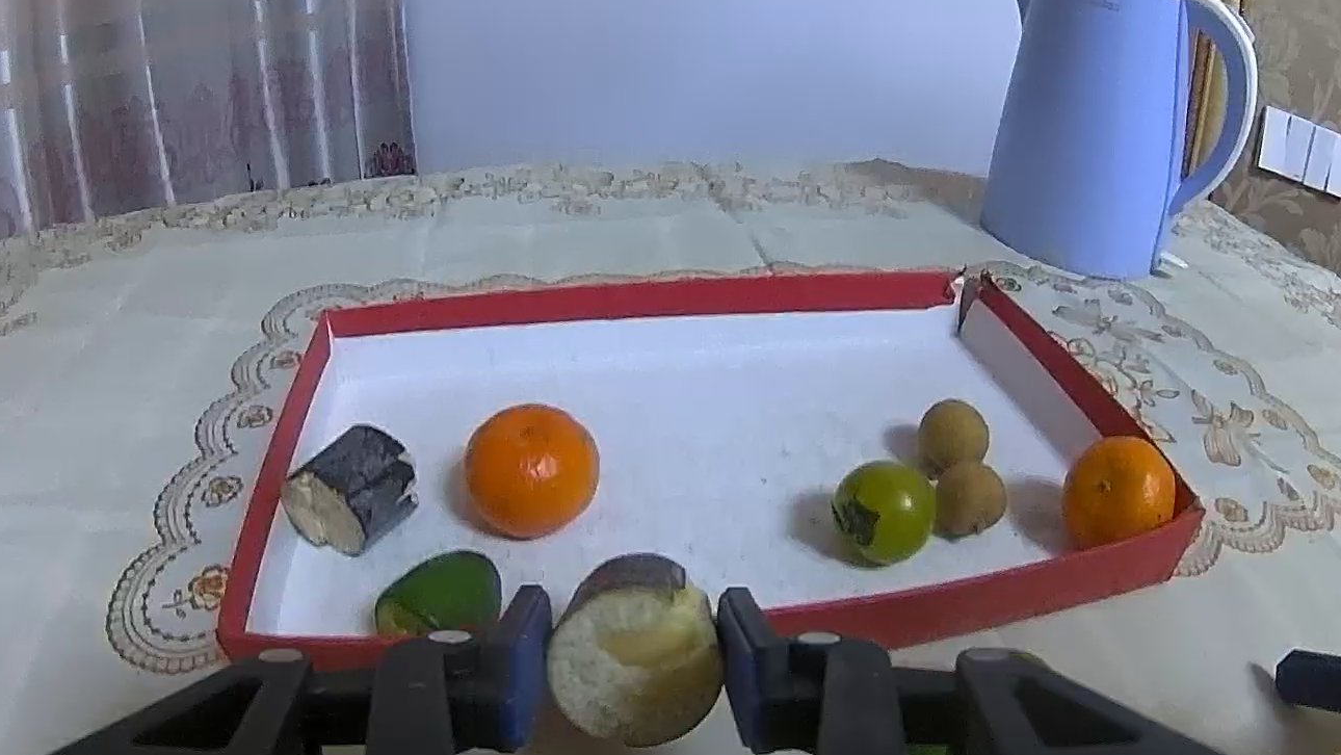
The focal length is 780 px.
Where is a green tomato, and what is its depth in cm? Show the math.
Pixel: (884, 513)
Edge pixels: (864, 464), (908, 558)
Size in pixels = sqrt((908 - 864)**2 + (558 - 464)**2) = 104 px
Physical size ~ 3.3 cm
Distance = focal length * physical size / size in pixels = 780 * 3.3 / 104 = 24.8 cm
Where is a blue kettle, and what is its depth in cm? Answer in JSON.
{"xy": [1112, 115], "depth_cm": 43.8}
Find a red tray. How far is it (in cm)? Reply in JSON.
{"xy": [972, 604], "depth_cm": 20.4}
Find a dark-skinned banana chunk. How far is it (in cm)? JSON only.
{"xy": [636, 661], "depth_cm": 12.5}
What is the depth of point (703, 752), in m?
0.186
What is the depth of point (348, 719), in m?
0.089
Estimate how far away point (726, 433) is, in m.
0.303
